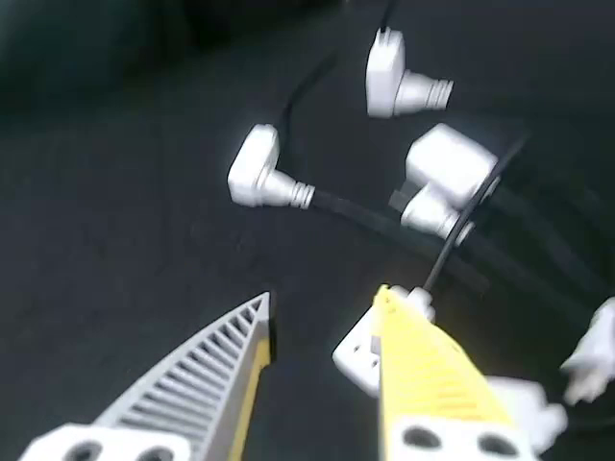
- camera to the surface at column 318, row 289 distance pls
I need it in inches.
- Roughly 10.3 inches.
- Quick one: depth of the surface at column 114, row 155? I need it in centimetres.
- Maybe 35.8 centimetres.
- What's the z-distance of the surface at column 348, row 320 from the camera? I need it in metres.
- Roughly 0.248 metres from the viewpoint.
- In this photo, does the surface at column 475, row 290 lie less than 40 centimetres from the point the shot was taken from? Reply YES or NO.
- YES.
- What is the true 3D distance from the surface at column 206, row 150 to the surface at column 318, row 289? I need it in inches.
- I get 5.9 inches.
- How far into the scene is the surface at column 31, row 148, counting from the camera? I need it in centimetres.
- Its depth is about 38.5 centimetres.
